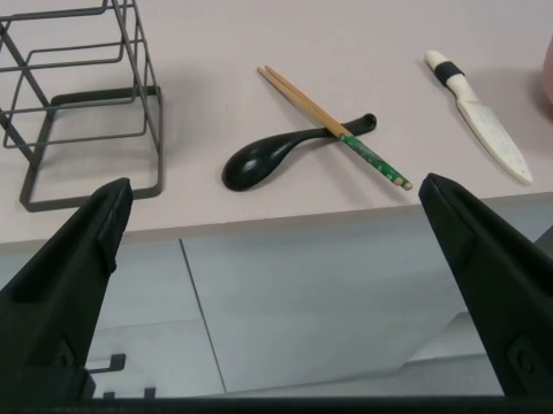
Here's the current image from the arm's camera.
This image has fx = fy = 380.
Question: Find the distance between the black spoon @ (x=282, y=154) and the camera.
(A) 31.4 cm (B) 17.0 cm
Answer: A

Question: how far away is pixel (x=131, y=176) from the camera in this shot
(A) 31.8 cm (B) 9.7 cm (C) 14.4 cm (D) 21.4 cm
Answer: A

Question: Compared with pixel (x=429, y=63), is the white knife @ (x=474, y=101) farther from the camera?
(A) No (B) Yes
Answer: A

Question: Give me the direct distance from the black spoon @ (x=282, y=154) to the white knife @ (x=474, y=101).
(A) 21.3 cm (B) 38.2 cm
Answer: A

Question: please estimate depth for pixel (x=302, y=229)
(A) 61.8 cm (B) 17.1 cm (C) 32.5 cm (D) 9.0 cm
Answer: C

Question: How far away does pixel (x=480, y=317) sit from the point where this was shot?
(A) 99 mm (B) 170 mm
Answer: A

